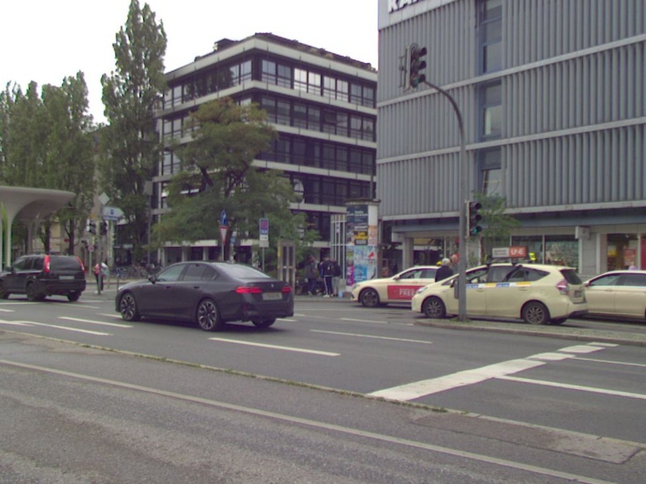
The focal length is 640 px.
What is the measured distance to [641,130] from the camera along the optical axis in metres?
33.0

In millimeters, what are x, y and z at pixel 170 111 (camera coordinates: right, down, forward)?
(-16636, -13801, 68848)

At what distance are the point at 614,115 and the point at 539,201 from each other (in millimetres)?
5673

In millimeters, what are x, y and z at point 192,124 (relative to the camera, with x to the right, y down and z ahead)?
(-6636, -5842, 32321)

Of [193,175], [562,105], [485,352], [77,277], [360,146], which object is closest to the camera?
[485,352]

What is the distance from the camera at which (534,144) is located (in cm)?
3714

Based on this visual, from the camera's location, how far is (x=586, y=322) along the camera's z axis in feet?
56.2

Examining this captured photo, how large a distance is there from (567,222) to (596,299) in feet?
59.4

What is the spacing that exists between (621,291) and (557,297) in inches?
139

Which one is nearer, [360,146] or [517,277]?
[517,277]

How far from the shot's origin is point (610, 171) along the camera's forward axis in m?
34.3

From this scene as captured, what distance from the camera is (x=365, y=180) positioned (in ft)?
230

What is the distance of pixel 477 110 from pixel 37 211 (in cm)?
4287

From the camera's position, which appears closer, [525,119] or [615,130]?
[615,130]

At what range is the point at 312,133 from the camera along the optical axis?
63990 mm

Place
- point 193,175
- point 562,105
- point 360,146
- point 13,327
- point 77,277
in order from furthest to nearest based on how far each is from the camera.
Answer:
point 360,146
point 562,105
point 193,175
point 77,277
point 13,327

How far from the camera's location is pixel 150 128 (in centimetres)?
6631

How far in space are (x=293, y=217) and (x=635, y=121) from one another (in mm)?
17420

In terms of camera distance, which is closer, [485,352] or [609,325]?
[485,352]

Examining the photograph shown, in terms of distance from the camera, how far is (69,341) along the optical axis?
33.3 feet

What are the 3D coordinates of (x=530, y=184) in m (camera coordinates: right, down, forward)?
(11.71, -3.22, 37.82)

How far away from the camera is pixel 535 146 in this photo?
122 ft

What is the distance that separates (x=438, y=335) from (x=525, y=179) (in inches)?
1040
